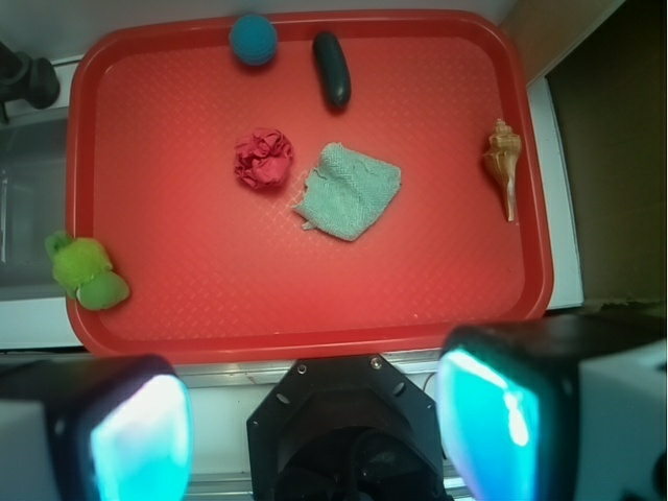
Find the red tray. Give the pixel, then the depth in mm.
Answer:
(313, 335), 291 mm

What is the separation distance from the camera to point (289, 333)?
29.5cm

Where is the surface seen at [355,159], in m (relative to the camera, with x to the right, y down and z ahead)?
(0.033, -0.083, 0.296)

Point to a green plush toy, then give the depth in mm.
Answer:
(86, 273), 270 mm

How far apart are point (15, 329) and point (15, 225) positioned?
0.10 meters

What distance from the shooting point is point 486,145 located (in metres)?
0.31

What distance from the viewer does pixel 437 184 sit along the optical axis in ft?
1.01

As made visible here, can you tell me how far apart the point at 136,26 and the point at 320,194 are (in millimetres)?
240

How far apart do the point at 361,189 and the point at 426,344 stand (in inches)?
5.54

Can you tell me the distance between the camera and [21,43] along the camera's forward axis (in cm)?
29.3

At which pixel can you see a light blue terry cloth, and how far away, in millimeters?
[348,191], 297 millimeters

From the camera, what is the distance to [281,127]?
1.023ft

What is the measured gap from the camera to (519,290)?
11.83 inches

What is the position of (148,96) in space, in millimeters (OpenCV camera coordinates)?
(-158, -149, 312)

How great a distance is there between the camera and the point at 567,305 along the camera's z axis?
308mm

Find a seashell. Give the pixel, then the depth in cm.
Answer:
[504,165], 29.2 cm

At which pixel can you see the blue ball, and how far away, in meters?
(255, 40), 0.292 meters

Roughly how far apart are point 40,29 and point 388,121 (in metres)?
0.34

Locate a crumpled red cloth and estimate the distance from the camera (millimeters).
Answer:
(263,159), 290 millimeters

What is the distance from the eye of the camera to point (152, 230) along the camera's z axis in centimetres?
30.1
